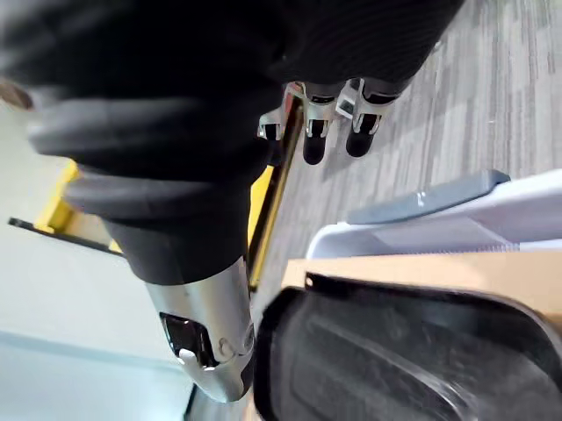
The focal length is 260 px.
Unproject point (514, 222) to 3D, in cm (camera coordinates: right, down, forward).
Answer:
(17.8, 0.1, 19.7)

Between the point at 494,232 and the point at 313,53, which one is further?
the point at 494,232

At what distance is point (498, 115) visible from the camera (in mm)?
765

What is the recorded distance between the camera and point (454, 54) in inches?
38.75

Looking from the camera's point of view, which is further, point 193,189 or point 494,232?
point 494,232

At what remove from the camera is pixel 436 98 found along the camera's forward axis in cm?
99.8

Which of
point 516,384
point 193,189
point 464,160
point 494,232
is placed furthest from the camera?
point 464,160

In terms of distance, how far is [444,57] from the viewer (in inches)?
40.43

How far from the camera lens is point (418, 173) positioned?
0.958 m

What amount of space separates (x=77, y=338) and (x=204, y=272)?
2.332 meters

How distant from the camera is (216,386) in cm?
8.6

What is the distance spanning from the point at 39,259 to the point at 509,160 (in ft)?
7.919

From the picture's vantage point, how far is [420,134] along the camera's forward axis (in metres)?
1.014

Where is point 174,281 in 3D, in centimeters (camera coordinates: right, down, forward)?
(-2.4, 1.5, 6.5)

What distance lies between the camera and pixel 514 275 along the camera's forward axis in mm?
168

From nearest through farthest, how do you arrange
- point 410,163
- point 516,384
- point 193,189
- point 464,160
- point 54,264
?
point 193,189, point 516,384, point 464,160, point 410,163, point 54,264

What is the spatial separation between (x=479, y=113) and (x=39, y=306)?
250.1cm

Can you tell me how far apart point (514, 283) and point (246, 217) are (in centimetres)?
18.8

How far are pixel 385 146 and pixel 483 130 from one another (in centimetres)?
41.4

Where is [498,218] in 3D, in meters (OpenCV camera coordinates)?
(0.171, -0.001, 0.203)

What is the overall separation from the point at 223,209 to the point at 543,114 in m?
0.948

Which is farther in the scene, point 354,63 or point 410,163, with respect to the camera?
point 410,163

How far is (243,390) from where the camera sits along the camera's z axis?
0.304 feet
